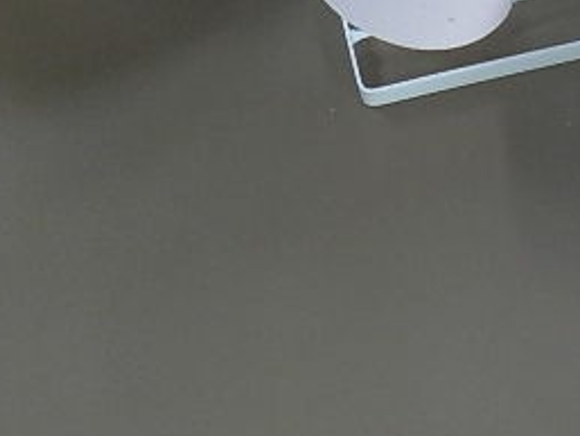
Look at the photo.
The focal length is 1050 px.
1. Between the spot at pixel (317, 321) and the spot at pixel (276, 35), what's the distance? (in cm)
about 12.1 cm
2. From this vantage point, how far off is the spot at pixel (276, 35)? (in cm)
about 44.6 cm
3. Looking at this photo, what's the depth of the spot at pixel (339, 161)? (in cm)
about 42.7 cm
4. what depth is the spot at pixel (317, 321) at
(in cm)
about 41.0 cm
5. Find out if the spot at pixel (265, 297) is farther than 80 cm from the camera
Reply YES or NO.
NO
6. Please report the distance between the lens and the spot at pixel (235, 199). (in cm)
about 42.9 cm
